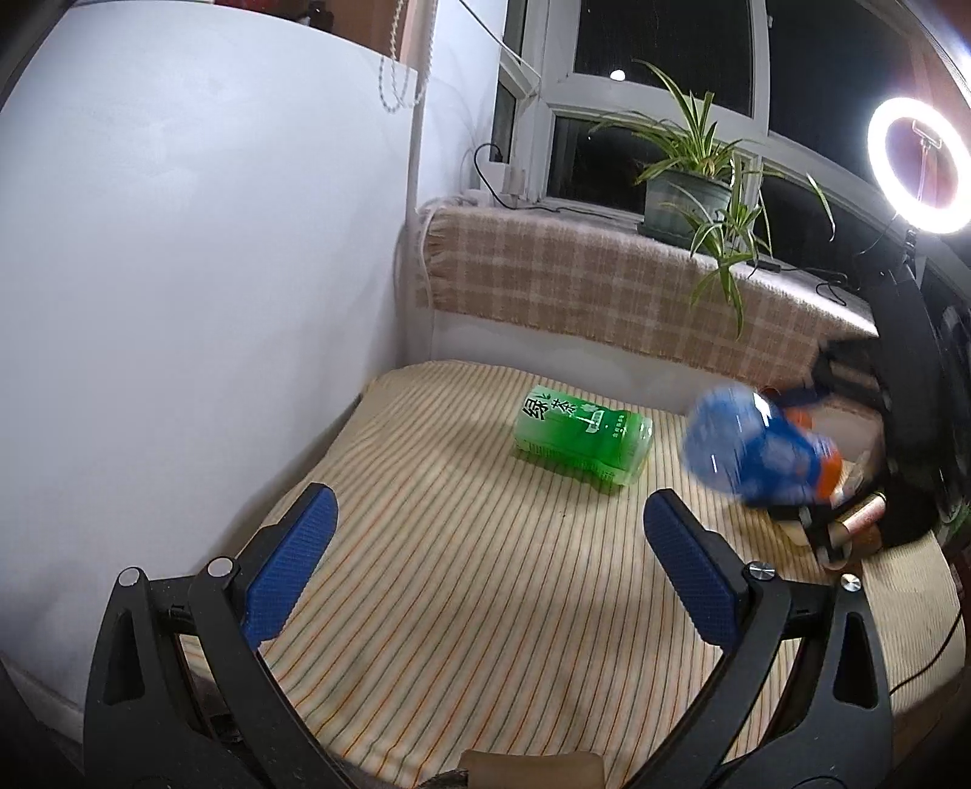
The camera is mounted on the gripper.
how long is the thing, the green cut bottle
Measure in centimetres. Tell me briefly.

The real-world length of the green cut bottle comes to approximately 11.6 cm.

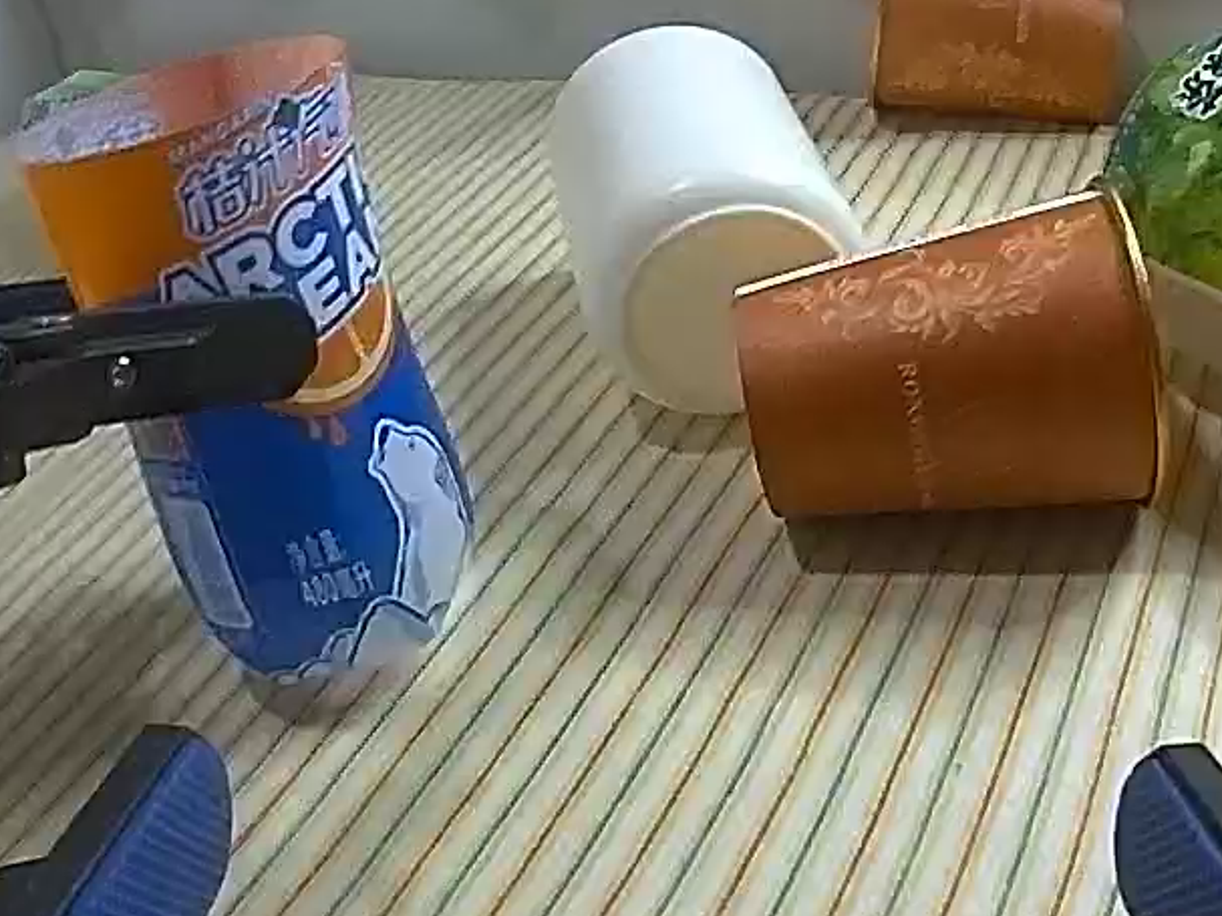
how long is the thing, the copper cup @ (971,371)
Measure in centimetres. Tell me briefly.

The real-world length of the copper cup @ (971,371) comes to approximately 8.3 cm.

